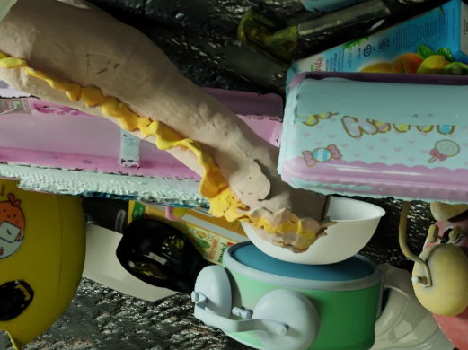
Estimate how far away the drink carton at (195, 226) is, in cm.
74.0
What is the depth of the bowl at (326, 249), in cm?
61.3
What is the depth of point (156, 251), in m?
0.713
